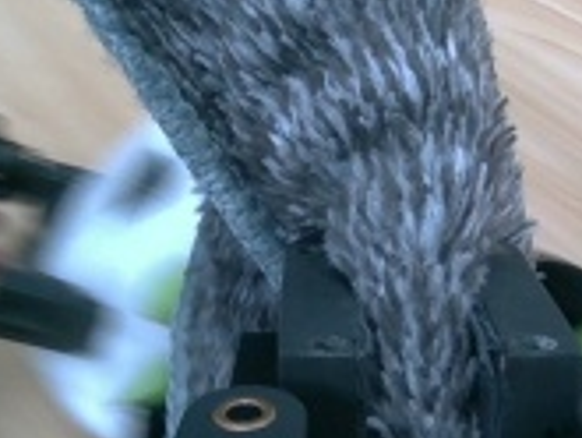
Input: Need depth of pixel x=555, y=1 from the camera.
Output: around 0.363 metres
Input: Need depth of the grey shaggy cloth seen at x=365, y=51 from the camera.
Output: around 0.092 metres
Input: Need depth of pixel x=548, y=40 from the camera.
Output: around 0.351 metres
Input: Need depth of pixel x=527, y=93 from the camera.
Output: around 0.336 metres
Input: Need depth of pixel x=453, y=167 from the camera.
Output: around 0.090 metres
